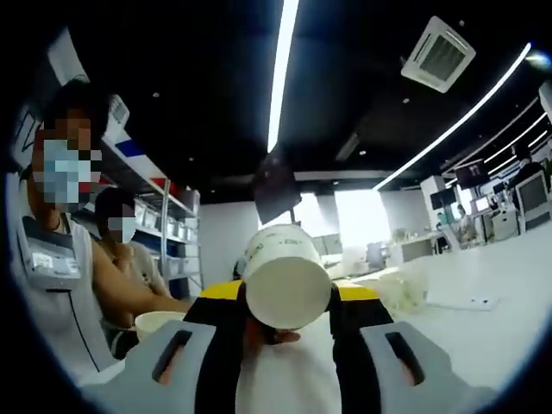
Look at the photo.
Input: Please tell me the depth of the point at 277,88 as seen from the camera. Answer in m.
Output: 1.71
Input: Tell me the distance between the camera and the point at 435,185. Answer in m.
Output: 4.73
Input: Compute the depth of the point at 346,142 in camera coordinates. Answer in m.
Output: 3.40
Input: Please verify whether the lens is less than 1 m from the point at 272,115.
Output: No
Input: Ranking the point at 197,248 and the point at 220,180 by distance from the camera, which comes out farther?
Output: point at 220,180
